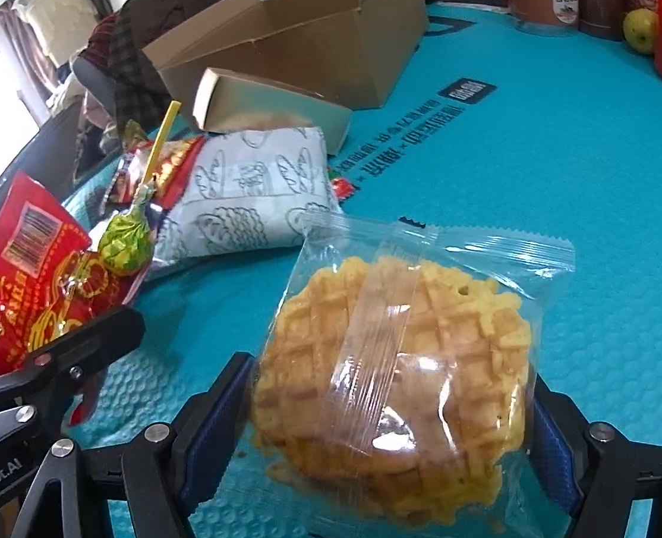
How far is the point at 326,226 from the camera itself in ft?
0.454

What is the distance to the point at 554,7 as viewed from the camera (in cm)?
26.1

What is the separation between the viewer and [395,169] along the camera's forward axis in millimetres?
224

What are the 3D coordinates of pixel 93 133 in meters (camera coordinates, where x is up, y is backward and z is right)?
(0.646, -1.459, -1.215)

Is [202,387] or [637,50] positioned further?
[637,50]

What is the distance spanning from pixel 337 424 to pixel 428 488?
28 mm

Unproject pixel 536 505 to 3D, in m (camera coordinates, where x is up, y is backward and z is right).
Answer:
(-0.083, -0.092, 0.067)

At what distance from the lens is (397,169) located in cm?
22.3

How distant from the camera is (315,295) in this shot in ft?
0.367

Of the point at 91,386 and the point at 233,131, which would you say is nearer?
the point at 91,386

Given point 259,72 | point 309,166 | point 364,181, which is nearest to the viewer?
point 309,166

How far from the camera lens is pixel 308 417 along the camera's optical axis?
0.089 metres

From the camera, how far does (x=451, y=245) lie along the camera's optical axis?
0.373 ft

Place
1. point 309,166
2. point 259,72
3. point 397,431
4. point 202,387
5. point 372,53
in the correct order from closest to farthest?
point 397,431 → point 202,387 → point 309,166 → point 372,53 → point 259,72

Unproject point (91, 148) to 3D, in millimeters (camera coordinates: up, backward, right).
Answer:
(581, -1495, -1237)

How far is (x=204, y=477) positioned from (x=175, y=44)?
0.426 m

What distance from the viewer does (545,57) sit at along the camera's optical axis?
26.6cm

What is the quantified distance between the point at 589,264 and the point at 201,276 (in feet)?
0.715

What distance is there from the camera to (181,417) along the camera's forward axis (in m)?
0.082

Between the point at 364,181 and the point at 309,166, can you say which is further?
the point at 364,181

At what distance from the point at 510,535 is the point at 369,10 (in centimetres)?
32.4

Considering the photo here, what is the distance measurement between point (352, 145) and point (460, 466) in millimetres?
227

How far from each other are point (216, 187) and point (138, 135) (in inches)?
5.50
